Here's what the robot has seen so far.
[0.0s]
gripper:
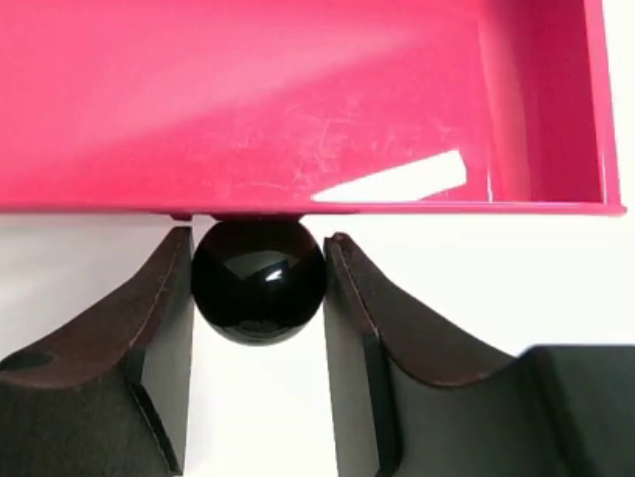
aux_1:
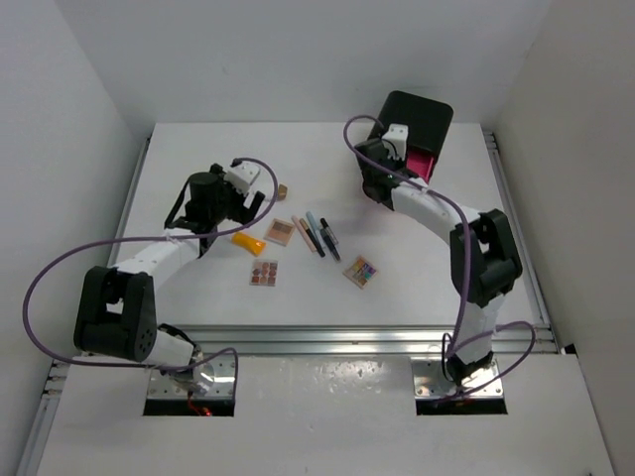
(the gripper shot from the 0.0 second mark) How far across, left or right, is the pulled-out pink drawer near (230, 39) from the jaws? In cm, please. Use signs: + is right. -0.8
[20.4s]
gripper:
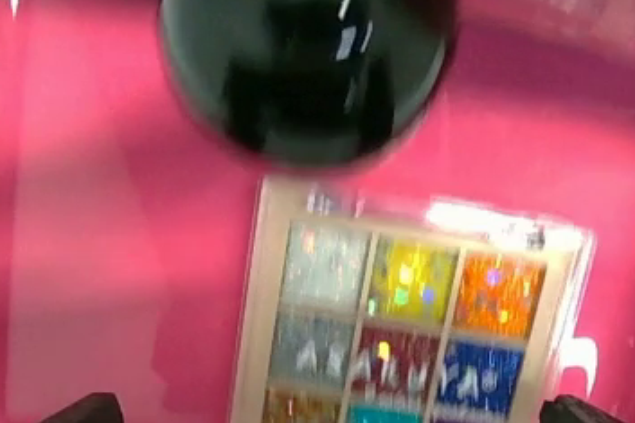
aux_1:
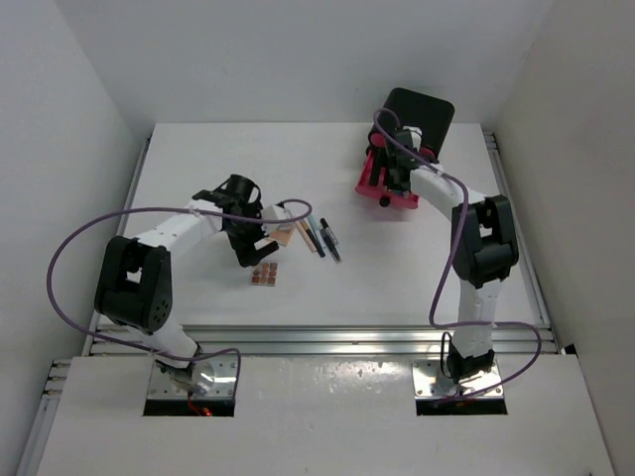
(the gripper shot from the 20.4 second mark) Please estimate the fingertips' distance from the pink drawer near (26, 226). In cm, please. 7.8
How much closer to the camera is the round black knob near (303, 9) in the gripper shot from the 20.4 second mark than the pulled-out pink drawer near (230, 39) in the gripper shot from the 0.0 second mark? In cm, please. 9.8
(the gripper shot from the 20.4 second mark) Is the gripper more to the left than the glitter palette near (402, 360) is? Yes.
